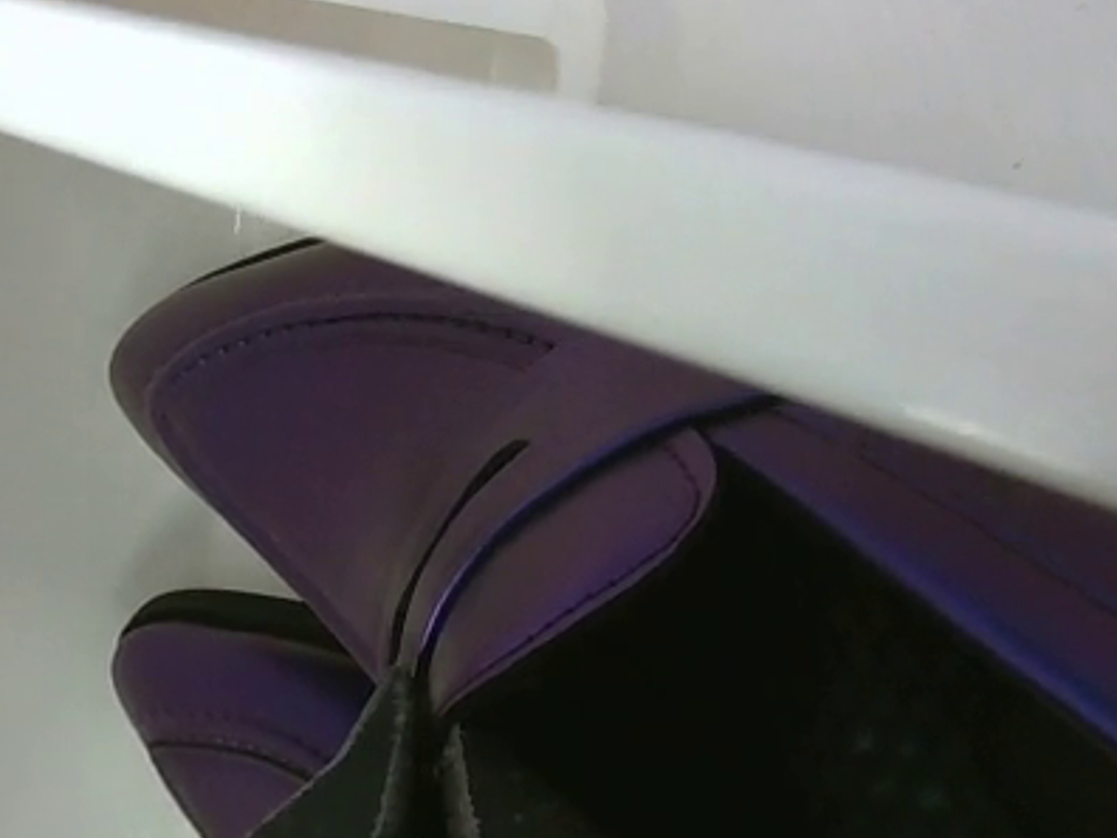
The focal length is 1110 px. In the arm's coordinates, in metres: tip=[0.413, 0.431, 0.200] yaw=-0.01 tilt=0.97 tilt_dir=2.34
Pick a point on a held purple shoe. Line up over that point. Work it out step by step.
Held purple shoe: pixel (365, 402)
Spot straight below the gripper: (577, 645)
Error right in the picture: about -0.051 m
Error up in the picture: about 0.033 m
Picture right, in the arm's axes = (cos(yaw), sin(yaw)) = (cos(-0.01), sin(-0.01)) = (1.000, -0.010)
Picture up, in the arm's axes = (-sin(yaw), cos(yaw)) = (0.010, 1.000)
Move = error right * picture right + error up * picture up = -0.051 * (1.000, -0.010) + 0.033 * (0.010, 1.000) = (-0.051, 0.034) m
Target = tip + move = (0.413, 0.431) + (-0.051, 0.034) = (0.362, 0.465) m
Distance to move = sqrt((-0.051)^2 + 0.034^2) = 0.061 m
Lined up before moving (within 0.02 m)? 0.061 >= 0.02, so no
